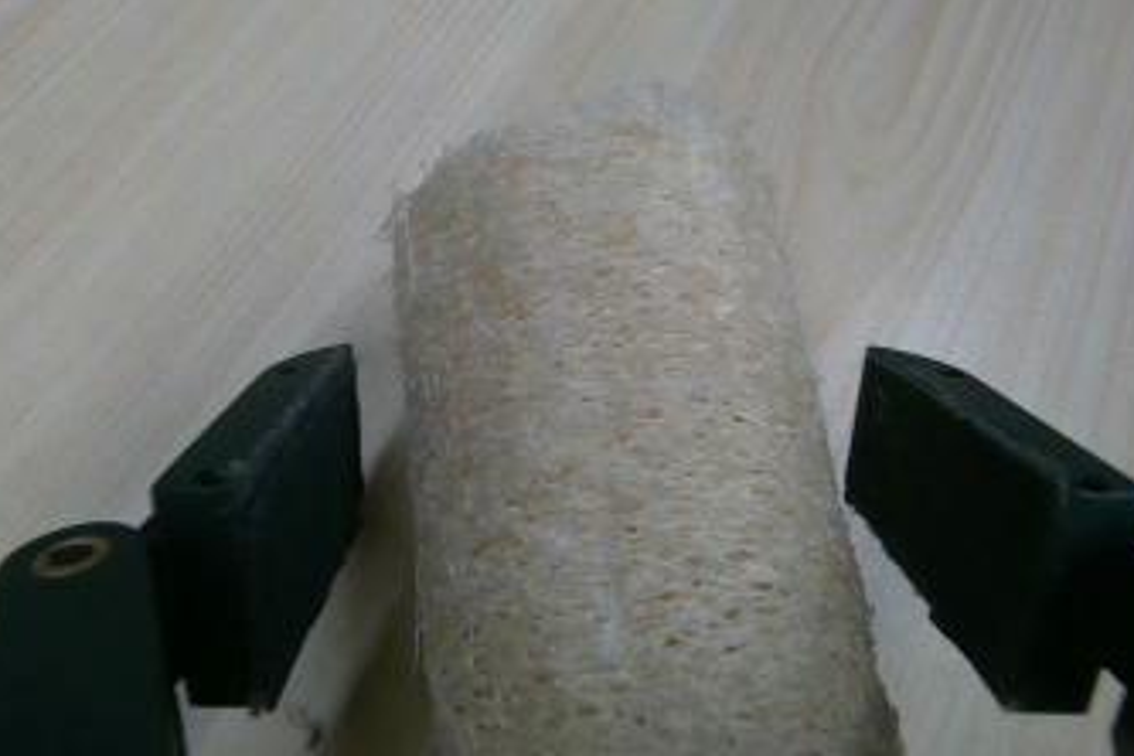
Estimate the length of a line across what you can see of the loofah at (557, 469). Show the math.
Physical span ≈ 4.4 cm
Endpoints: (412, 503), (820, 408)
Span in the image = √((820 - 412)² + (503 - 408)²) = 419 px
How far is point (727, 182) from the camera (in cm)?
7.9
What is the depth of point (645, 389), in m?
0.068
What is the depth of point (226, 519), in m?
0.062
